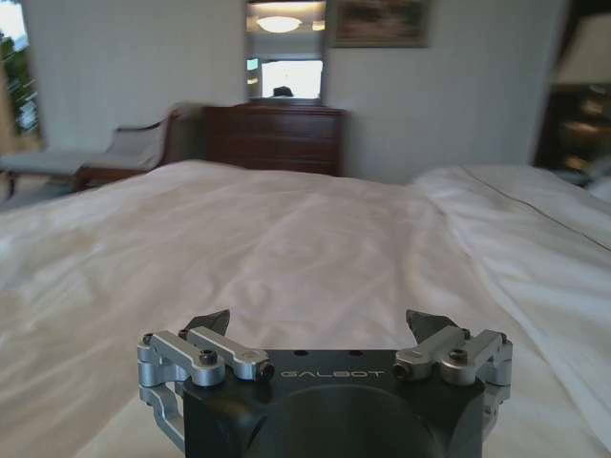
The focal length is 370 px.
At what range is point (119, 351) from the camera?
41.7 centimetres

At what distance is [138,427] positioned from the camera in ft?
1.020

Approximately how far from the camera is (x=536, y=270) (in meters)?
0.502

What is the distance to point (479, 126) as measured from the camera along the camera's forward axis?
3.129m

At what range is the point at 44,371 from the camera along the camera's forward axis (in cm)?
37.6

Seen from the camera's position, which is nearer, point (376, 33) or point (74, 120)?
point (376, 33)

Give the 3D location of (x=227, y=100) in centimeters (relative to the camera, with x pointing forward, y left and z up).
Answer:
(347.2, 68.7, 122.7)

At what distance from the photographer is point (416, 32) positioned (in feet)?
9.877

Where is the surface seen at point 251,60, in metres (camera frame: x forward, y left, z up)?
(3.322, 0.445, 1.535)

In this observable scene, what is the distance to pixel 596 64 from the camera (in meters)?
1.683

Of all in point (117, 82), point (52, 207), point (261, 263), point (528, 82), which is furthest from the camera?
point (117, 82)

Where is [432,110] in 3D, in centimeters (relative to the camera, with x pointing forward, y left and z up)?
(316.4, -112.0, 103.8)

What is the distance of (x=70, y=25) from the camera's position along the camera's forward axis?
357.5cm

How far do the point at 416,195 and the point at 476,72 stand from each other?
238.6cm

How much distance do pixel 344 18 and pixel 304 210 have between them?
277.6cm

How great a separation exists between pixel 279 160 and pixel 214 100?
3.323ft

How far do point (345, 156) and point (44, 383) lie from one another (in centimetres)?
323.7

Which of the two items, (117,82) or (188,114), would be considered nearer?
(188,114)

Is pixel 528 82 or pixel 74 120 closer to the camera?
pixel 528 82

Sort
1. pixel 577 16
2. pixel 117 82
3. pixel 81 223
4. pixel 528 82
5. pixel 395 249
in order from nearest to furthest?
1. pixel 395 249
2. pixel 81 223
3. pixel 577 16
4. pixel 528 82
5. pixel 117 82

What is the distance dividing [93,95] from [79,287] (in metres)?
3.945

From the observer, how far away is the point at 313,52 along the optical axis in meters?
3.201
